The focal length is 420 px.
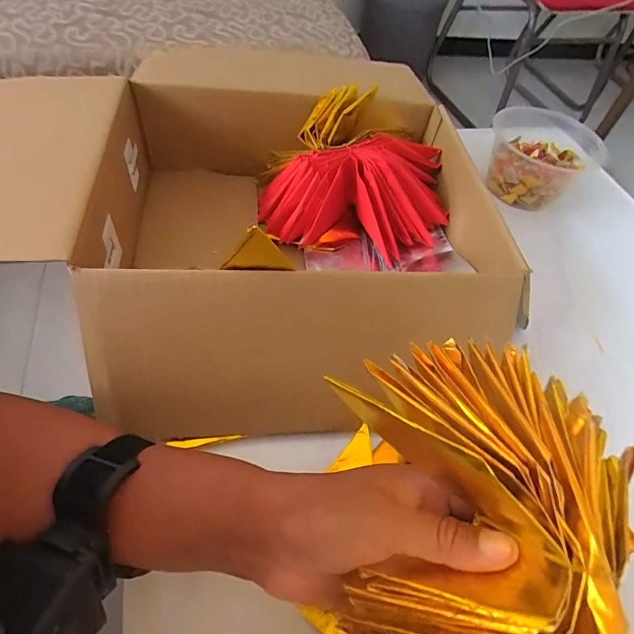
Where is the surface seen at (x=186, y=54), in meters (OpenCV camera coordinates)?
(-0.274, -0.553, 0.882)

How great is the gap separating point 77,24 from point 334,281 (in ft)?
3.031

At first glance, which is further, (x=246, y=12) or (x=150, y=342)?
(x=246, y=12)

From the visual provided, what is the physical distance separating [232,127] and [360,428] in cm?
35.7

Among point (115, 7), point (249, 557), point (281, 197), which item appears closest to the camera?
point (249, 557)

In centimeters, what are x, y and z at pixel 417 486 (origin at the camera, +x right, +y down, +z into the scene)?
(5.2, 8.7, 21.5)

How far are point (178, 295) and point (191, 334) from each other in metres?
0.033

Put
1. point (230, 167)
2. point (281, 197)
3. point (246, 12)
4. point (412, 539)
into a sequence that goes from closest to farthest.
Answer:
point (412, 539), point (281, 197), point (230, 167), point (246, 12)

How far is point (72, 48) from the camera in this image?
0.812 m

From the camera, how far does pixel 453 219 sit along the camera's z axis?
436mm

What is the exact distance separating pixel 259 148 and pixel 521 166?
0.335 meters

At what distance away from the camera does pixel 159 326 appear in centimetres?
30.0

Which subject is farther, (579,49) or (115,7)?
(579,49)

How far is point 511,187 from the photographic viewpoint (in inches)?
21.27

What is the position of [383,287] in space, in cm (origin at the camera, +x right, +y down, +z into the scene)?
(5.0, -2.2, 31.5)

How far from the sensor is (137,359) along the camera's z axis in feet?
1.004

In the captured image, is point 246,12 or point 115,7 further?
point 246,12

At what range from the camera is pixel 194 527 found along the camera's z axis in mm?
209

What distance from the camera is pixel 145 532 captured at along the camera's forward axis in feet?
0.692

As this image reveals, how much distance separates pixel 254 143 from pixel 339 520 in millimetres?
430

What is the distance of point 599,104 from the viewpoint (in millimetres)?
1556

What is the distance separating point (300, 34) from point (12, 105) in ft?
2.230

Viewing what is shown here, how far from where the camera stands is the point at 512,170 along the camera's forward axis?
0.529 metres
